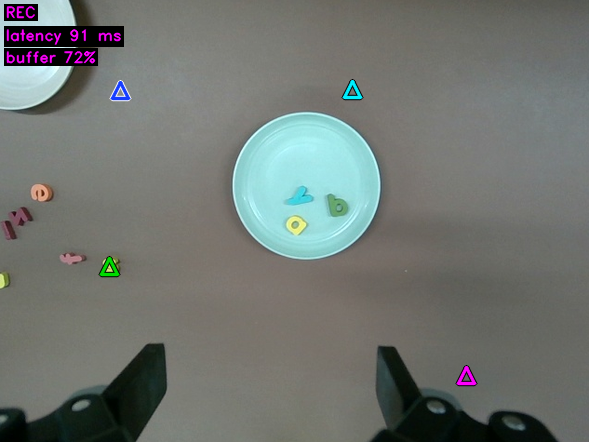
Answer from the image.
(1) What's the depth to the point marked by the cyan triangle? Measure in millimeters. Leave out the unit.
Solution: 480
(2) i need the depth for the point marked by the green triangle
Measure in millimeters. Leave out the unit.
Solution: 540
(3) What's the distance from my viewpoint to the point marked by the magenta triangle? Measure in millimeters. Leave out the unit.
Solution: 562
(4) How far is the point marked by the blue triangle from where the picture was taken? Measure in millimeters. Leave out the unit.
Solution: 494
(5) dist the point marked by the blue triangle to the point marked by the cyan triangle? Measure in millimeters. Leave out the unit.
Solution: 316
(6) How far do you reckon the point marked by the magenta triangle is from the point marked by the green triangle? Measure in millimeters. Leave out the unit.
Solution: 579
